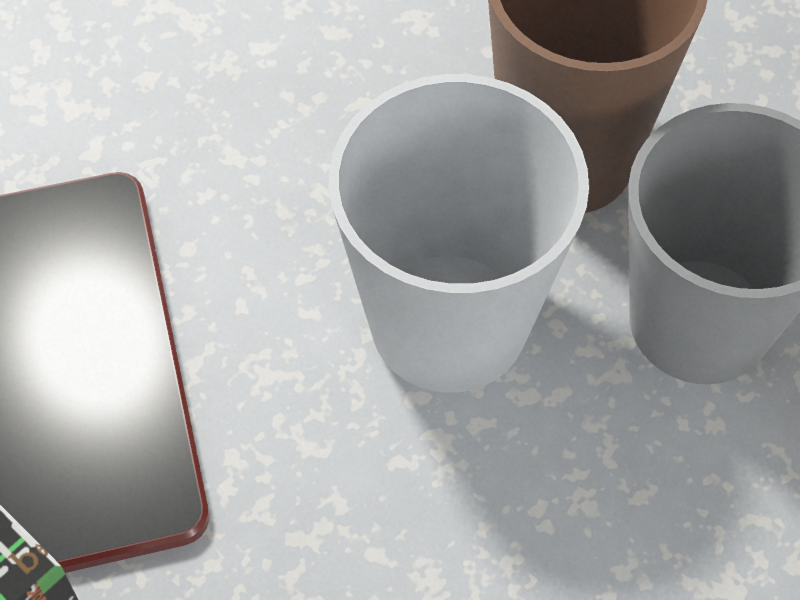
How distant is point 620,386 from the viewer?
550mm

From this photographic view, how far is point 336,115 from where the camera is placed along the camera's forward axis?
0.602m

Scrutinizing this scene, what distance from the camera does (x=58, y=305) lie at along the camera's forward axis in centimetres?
55.4

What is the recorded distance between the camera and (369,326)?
543 mm

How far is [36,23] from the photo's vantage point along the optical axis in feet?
2.041

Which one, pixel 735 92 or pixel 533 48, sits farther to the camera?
pixel 735 92

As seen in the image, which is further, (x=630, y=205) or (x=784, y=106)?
(x=784, y=106)

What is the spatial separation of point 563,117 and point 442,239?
6.7cm

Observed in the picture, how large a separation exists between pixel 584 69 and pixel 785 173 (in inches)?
3.10

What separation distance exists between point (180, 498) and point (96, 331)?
2.68 inches

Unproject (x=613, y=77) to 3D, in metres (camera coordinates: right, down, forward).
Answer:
(0.065, -0.067, 0.495)

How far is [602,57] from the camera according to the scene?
0.577 metres

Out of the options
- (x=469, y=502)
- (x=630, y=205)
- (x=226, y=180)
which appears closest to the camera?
(x=630, y=205)

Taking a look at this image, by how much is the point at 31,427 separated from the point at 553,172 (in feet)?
0.617

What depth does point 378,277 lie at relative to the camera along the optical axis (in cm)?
47.5

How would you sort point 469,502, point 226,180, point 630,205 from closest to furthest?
1. point 630,205
2. point 469,502
3. point 226,180

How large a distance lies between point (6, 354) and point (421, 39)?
0.645 ft

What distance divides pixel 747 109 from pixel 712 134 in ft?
0.046

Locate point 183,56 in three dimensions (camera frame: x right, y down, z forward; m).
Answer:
(-0.081, -0.092, 0.615)

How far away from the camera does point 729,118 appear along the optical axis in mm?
510

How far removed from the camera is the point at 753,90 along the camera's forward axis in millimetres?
609

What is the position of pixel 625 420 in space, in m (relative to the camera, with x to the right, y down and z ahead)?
(0.075, 0.040, 0.544)
